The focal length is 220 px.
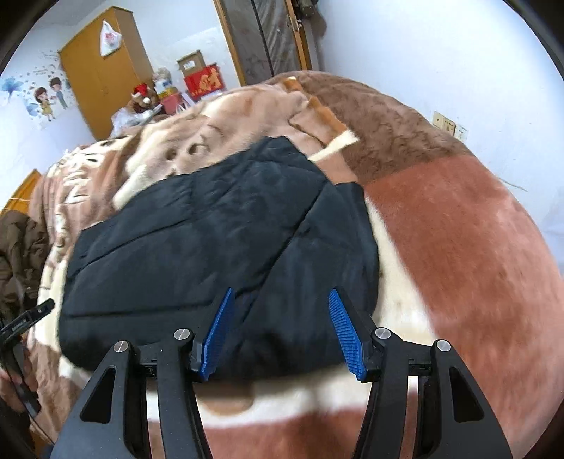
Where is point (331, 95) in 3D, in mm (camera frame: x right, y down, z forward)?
(144, -403, 511)

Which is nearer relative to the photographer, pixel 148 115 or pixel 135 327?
pixel 135 327

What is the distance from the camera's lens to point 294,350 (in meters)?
0.150

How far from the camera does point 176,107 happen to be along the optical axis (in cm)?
181.9

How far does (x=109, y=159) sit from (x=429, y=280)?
0.839 metres

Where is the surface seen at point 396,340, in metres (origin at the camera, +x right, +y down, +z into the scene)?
(0.045, 0.040, 0.069)

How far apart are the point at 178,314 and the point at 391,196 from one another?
272 mm

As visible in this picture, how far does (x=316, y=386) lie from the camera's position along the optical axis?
0.177 metres

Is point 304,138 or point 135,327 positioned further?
point 304,138

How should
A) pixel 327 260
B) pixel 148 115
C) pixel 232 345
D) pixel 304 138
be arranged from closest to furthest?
pixel 232 345, pixel 327 260, pixel 304 138, pixel 148 115

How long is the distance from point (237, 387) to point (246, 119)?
0.540m

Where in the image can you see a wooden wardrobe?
[102, 67]

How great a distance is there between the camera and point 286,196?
20.1 cm

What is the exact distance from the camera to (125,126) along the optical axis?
1289 millimetres

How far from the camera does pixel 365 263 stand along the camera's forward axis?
0.558 ft

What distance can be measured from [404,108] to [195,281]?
53.8cm

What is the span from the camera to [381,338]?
0.072 meters

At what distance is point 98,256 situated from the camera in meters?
0.207
